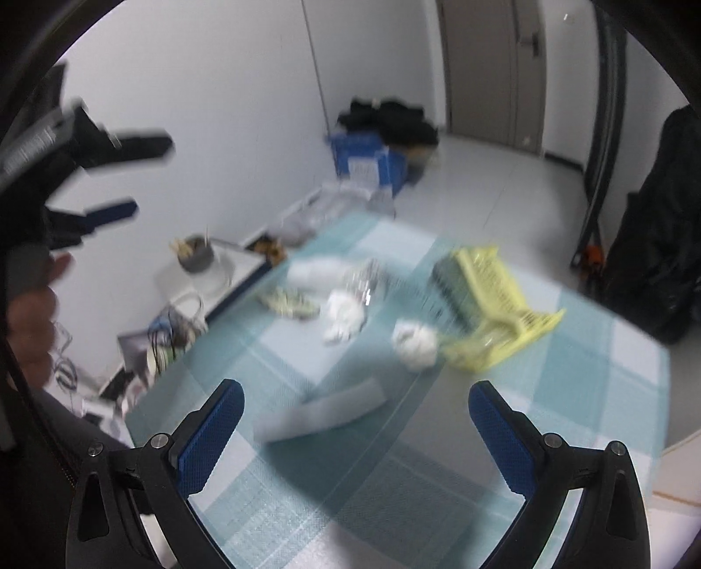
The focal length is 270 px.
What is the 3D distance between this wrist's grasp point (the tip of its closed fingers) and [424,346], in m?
0.067

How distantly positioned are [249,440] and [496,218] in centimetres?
120.8

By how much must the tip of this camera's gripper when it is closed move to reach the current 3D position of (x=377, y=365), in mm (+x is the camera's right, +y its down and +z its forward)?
(14, 10, 70)

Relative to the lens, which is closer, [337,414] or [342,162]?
[337,414]

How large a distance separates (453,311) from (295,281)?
0.459 ft

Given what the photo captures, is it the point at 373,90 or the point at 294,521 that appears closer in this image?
the point at 294,521

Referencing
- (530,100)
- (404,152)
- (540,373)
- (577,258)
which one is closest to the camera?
(540,373)

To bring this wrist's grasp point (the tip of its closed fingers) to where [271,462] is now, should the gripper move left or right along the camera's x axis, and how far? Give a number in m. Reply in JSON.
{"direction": "left", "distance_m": 0.060}

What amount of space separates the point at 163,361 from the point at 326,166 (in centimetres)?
107.1

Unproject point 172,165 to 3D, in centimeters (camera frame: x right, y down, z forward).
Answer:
(-57.9, -43.4, 62.4)

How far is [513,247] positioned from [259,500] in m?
1.068

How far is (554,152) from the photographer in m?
1.488

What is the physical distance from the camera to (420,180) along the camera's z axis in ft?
4.403

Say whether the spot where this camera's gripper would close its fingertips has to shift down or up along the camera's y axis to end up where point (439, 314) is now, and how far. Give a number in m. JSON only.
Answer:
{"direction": "up", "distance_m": 0.027}

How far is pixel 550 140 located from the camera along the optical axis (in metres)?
1.441

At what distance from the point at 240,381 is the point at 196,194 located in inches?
32.28

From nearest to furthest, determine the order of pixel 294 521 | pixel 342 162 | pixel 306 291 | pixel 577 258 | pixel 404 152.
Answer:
1. pixel 294 521
2. pixel 306 291
3. pixel 577 258
4. pixel 404 152
5. pixel 342 162

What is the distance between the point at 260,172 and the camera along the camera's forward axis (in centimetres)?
91.4

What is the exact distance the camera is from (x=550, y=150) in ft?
4.941

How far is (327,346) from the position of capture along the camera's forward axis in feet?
0.707

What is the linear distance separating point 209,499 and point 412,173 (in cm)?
161.0

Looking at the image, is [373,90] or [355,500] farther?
[373,90]

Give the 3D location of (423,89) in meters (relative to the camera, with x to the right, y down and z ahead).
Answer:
(0.524, -1.668, 1.583)

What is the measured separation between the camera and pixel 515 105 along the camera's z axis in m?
1.430

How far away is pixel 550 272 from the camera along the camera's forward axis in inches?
31.13

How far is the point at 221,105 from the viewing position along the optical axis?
0.647 meters

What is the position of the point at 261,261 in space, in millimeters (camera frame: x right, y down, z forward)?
(-262, -115, 707)
